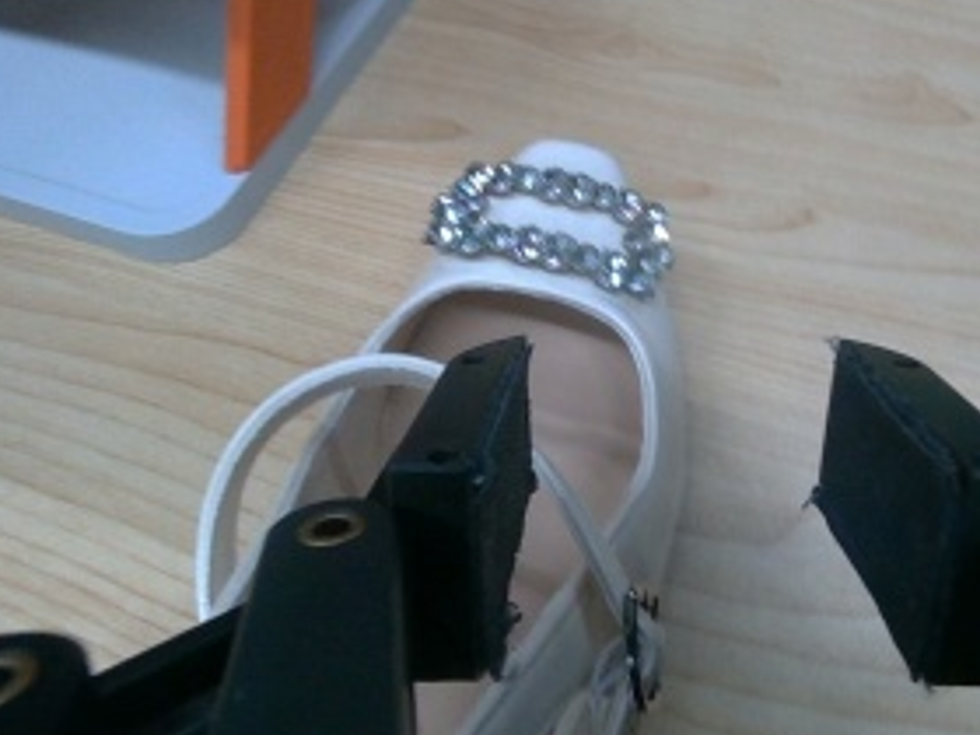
| the rhinestone buckle located at x=624, y=271 maximum length | 5.5cm |
| the rhinestone buckle located at x=624, y=271 z-depth | 17.2cm |
